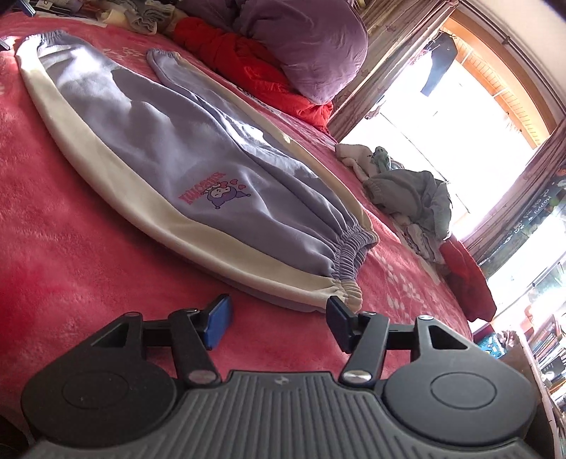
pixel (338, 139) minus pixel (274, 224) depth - 197 cm
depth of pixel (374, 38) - 169 cm
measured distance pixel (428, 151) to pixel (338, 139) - 171 cm
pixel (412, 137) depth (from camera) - 303 cm
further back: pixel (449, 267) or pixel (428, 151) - pixel (428, 151)
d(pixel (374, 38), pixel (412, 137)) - 169 cm
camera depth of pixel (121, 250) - 13 cm
